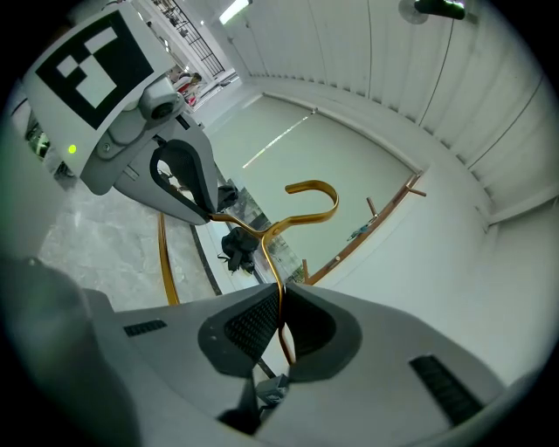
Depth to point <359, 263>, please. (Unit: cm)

92.2

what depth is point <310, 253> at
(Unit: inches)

50.3

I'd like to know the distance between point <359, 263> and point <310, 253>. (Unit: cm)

47.9

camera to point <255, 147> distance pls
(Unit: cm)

192.7

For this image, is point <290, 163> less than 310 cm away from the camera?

yes

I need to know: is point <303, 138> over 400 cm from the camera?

no

